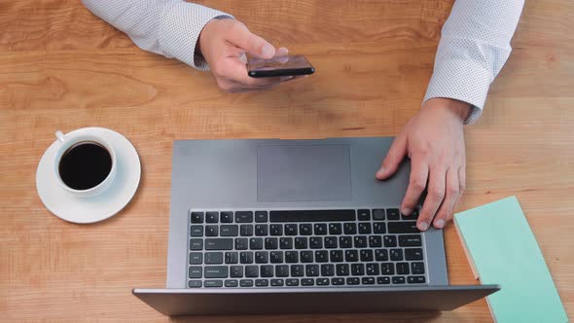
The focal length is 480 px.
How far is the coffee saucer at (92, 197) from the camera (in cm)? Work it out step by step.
Edges: (35, 174), (141, 174)
True size ≈ 16.8 cm
Apparent size = 141 - 35 = 106 px
Distance from the camera = focal length × true size / apparent size = 480 × 16.8 / 106 = 76.1 cm
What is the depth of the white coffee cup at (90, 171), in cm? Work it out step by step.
Edges: (86, 128), (86, 197)
True size ≈ 10.3 cm
Apparent size = 197 - 128 = 69 px
Distance from the camera = focal length × true size / apparent size = 480 × 10.3 / 69 = 71.7 cm
